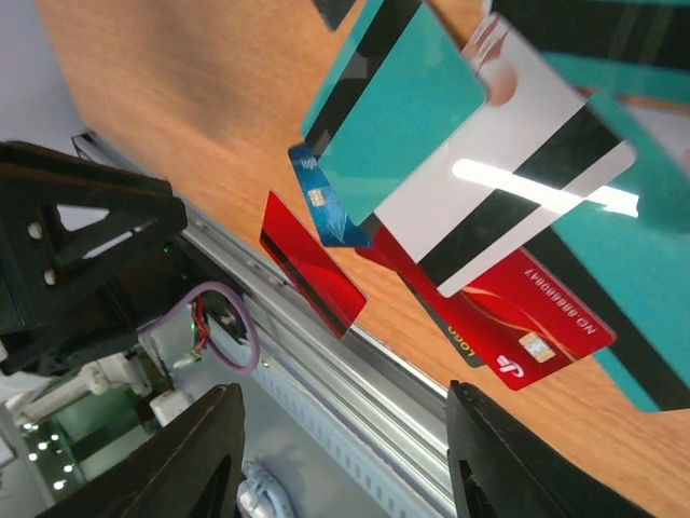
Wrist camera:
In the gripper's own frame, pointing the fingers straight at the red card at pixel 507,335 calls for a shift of 60mm right and 22mm down.
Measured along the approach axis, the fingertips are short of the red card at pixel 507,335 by 57mm.
